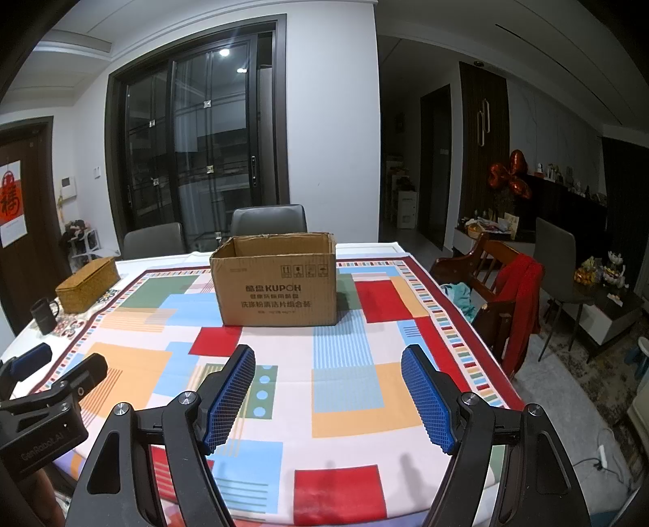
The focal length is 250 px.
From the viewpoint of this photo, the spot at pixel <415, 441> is 0.257 m away.
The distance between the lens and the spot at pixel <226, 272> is 0.429 m.
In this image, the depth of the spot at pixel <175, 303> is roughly 0.569 m.
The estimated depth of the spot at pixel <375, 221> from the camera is 1.654 m.
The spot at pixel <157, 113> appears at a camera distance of 1.278 m.
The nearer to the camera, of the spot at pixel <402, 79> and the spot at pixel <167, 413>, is the spot at pixel <167, 413>.
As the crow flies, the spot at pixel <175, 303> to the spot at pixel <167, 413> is 0.615 m.
